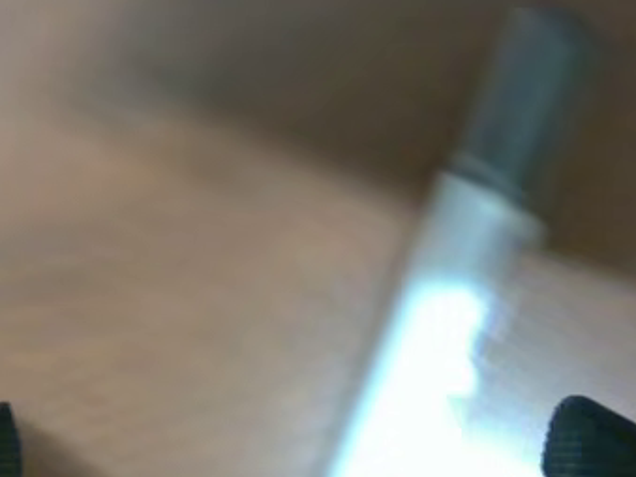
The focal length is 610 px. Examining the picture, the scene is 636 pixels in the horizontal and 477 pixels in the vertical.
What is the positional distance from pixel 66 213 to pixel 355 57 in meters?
0.09

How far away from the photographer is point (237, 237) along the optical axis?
0.16m

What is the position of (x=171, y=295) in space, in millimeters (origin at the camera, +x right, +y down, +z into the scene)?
(-41, 16, 167)

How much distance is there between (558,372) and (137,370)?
11.0 cm

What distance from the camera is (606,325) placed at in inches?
5.55

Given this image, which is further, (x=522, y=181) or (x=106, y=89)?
(x=106, y=89)

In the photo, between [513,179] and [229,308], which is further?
[229,308]

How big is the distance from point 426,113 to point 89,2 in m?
0.10

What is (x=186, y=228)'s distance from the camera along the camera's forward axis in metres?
0.16

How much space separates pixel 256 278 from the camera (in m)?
0.16

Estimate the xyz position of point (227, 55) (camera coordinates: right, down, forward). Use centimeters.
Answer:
(-2.4, -4.8, 15.7)

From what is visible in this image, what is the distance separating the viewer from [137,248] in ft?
0.55

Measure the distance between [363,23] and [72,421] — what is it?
141 millimetres

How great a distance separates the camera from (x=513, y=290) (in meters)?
0.14

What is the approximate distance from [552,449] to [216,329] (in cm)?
9.3

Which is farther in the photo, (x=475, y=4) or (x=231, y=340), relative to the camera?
(x=231, y=340)

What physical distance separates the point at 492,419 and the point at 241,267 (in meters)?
0.07

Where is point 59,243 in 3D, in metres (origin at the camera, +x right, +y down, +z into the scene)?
(-0.077, 0.001, 0.175)

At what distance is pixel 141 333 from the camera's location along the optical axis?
0.560 feet

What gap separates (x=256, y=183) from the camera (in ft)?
0.52

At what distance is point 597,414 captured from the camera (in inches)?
3.48
